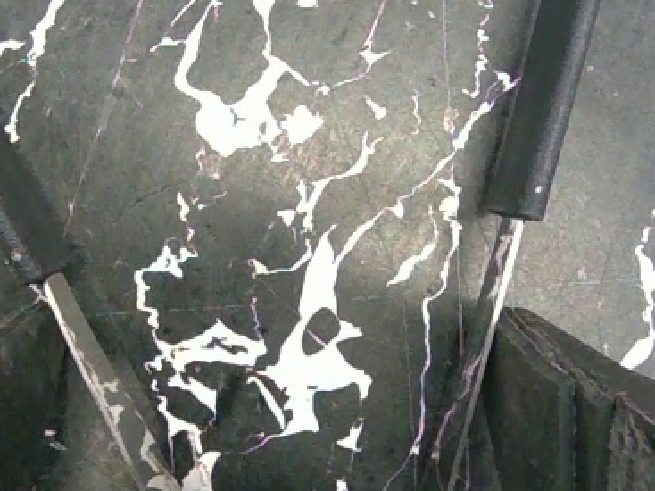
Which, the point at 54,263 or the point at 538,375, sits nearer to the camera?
the point at 538,375

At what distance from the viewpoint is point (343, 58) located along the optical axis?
0.156 metres

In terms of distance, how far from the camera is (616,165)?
160mm

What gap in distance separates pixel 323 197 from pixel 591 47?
0.063m

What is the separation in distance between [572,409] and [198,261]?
0.262 ft

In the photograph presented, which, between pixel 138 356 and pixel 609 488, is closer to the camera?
pixel 609 488

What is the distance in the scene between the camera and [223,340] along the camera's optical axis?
0.155 meters

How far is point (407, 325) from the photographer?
6.21 inches

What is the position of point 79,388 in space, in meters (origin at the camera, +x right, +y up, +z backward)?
(-0.049, -0.028, -0.153)

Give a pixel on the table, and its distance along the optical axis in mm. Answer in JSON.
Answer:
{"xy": [304, 11], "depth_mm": 155}

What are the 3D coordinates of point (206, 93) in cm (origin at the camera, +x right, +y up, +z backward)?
(-2.4, 3.0, -15.4)

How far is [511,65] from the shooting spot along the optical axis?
158 mm

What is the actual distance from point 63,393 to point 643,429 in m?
0.111

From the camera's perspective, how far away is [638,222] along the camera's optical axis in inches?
6.33

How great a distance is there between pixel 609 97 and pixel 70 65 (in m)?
0.110

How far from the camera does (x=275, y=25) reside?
15.5 centimetres

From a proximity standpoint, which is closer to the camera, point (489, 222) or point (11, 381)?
point (11, 381)

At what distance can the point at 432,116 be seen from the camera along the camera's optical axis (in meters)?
0.157
